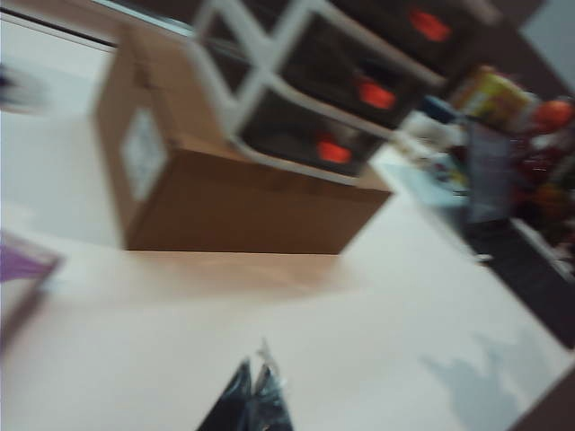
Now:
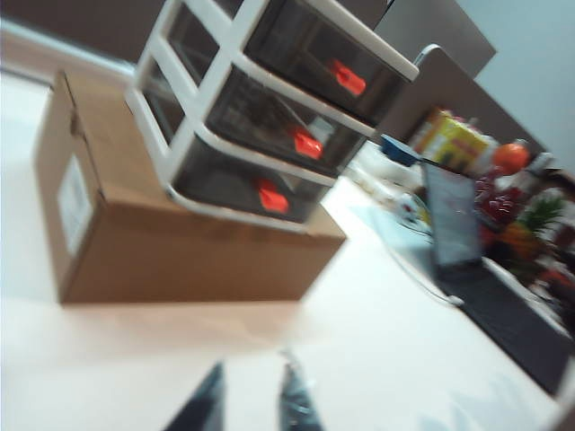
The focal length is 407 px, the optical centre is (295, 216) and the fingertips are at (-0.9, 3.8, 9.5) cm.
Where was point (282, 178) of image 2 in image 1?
[342, 130]
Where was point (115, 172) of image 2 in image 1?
[187, 122]
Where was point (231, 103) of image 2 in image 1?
[302, 52]
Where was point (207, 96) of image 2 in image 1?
[279, 44]
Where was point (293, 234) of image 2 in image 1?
[344, 187]
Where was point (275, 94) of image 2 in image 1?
[349, 41]
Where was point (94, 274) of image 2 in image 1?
[160, 220]
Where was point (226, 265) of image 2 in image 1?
[278, 216]
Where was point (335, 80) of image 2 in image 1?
[412, 24]
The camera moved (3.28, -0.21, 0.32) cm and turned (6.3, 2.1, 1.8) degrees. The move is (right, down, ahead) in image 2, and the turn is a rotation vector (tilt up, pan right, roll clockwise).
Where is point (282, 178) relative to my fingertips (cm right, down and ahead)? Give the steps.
Match in image 1: (342, 130)
Lens distortion: small
With the camera's turn undone = (342, 130) rotated by (-6.3, -2.1, -1.8) degrees = (324, 175)
Disparity in x = 324 − 282 = 42 px
Pixels from centre = 324 − 295 = 29 px
Depth = (focal length × move right − pixels from centre × move ahead) ÷ disparity = (407 × 3.28 − 29 × 0.32) ÷ 42 = (1334.96 − 9.28) ÷ 42 = 1325.68 ÷ 42 = 31.6 cm
Right of the camera = (x − centre x) × depth ÷ focal length = (282 − 295) × 31.6 ÷ 407 = -1.0 cm
Down from the camera = (y − centre y) × depth ÷ focal length = (178 − 216) × 31.6 ÷ 407 = -3.0 cm
From the fingertips = (right, down, depth) − fingertips = (-1.0, -3.0, 31.6) − (-0.9, 3.8, 9.5) = (-0.1, -6.8, 22.1) cm
Between the fingers? no
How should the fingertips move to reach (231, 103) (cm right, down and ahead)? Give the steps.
Match in image 1: (302, 52)
Lens distortion: small
With the camera's turn undone = (302, 52) rotated by (-6.3, -2.1, -1.8) degrees = (283, 102)
Disparity in x = 283 − 231 = 52 px
Pixels from centre = 283 − 295 = -12 px
Depth = (focal length × move right − pixels from centre × move ahead) ÷ disparity = (407 × 3.28 − (-12) × 0.32) ÷ 52 = (1334.96 − (-3.84)) ÷ 52 = 1338.8 ÷ 52 = 25.7 cm
Right of the camera = (x − centre x) × depth ÷ focal length = (231 − 295) × 25.7 ÷ 407 = -4.0 cm
Down from the camera = (y − centre y) × depth ÷ focal length = (103 − 216) × 25.7 ÷ 407 = -7.1 cm
From the fingertips = (right, down, depth) − fingertips = (-4.0, -7.1, 25.7) − (-0.9, 3.8, 9.5) = (-3.1, -10.9, 16.2) cm
Between the fingers? no
